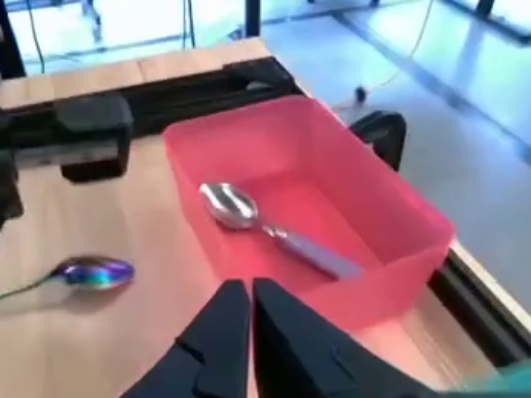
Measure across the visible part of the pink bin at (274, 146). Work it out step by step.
Actual span ≈ 20.1 cm
Opposite edges: (195, 119), (403, 313)
Span in pixels = √((403 − 195)² + (313 − 119)²) = 284 px
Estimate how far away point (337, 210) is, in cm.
38.8
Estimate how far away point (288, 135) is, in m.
0.41
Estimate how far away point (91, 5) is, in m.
3.08
